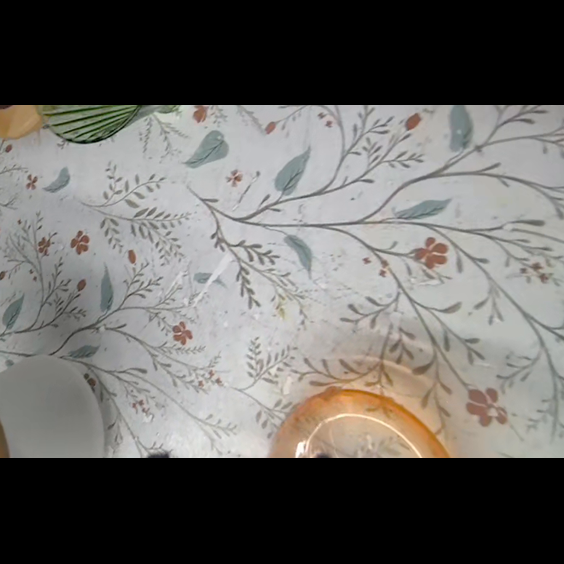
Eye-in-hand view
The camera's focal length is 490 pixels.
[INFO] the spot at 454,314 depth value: 27.1 centimeters.
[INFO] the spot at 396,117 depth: 27.3 centimeters.
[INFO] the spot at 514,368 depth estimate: 26.3 centimeters.
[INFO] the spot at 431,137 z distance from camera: 26.8 centimeters.
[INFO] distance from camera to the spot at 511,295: 26.1 centimeters.
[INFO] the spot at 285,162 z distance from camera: 29.6 centimeters.
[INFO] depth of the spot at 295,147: 29.4 centimeters.
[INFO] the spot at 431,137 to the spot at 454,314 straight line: 8.9 centimeters.
